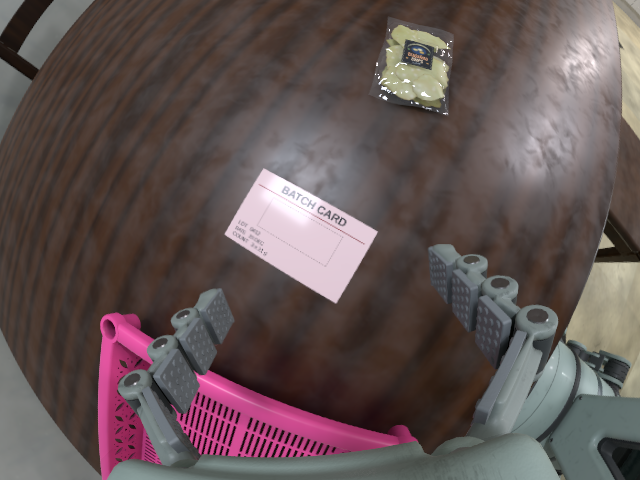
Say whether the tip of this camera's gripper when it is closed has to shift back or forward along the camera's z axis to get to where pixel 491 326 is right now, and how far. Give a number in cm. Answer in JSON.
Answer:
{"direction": "back", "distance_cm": 6.8}

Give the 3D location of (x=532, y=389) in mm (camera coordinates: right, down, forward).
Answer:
(373, 262, 346)

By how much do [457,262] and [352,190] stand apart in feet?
0.522

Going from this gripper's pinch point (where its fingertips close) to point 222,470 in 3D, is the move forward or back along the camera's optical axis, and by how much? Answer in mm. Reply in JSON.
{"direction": "back", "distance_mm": 110}

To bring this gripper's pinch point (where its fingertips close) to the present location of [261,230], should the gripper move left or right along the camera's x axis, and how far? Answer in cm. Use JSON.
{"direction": "left", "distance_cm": 5.9}

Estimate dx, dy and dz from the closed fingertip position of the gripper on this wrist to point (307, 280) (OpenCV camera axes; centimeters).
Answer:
(-1.5, 1.1, 10.9)

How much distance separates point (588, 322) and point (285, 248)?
1518 millimetres

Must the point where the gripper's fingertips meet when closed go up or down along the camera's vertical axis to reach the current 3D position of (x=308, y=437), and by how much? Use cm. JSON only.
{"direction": "down", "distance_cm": 13.2}

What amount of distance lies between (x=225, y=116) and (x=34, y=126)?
1.625 ft

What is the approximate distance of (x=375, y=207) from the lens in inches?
10.13

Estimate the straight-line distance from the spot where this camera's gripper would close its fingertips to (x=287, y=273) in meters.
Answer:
0.116

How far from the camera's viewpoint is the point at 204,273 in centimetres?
26.7

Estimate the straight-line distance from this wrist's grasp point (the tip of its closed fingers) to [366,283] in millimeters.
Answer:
113

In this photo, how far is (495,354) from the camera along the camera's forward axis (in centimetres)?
7.8

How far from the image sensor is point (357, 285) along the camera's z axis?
253 millimetres

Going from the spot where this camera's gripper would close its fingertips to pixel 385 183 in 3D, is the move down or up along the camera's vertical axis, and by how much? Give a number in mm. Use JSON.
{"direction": "up", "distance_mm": 79}

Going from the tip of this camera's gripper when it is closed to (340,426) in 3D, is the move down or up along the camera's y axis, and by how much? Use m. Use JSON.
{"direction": "down", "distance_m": 0.124}

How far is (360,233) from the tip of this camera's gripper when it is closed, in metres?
0.118

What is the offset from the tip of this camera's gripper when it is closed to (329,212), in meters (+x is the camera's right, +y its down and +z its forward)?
(0.006, -0.051, 0.113)

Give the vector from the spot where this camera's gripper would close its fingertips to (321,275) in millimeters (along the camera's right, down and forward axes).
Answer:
(-2, 6, 109)
